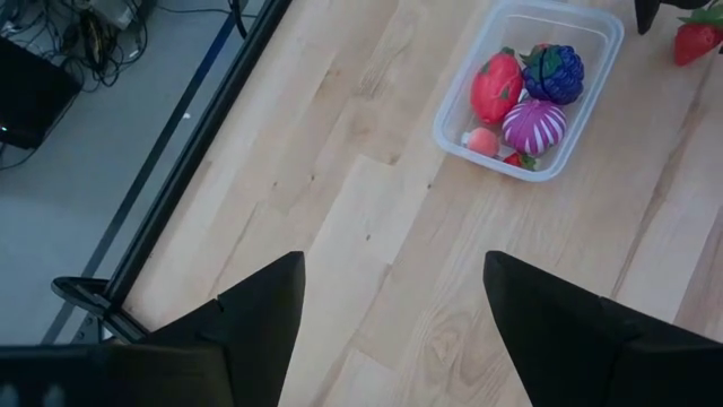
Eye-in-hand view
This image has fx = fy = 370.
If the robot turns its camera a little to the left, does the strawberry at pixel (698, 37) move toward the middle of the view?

no

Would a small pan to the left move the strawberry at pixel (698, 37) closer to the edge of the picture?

yes

